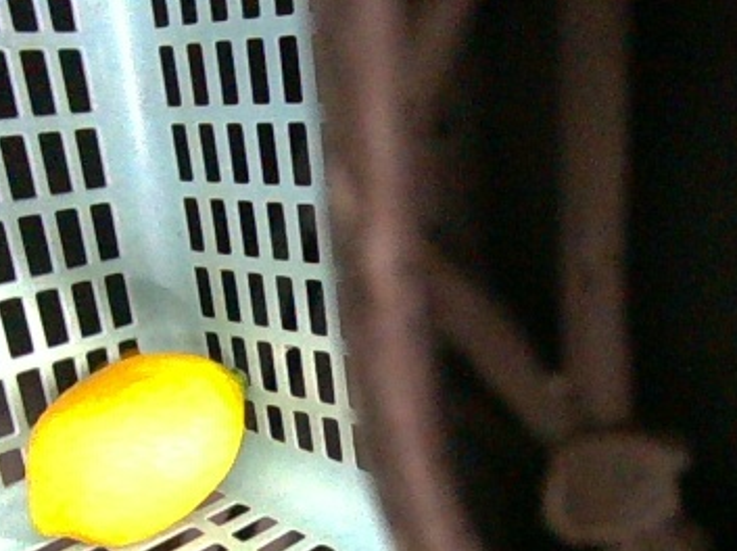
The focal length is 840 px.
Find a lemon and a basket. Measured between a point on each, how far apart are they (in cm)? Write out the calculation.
Lemon: at (136, 445), depth ≈ 29.2 cm
Basket: at (122, 97), depth ≈ 29.4 cm
Gap across the image ≈ 12.4 cm
Depth gap = 29.4 - 29.2 = 0.2 cm
Total distance = √(gap across the image² + depth gap²) = √(12.4² + 0.2²) = 12.4 cm
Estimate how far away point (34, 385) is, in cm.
29.6
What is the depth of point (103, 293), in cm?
30.7
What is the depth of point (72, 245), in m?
0.296
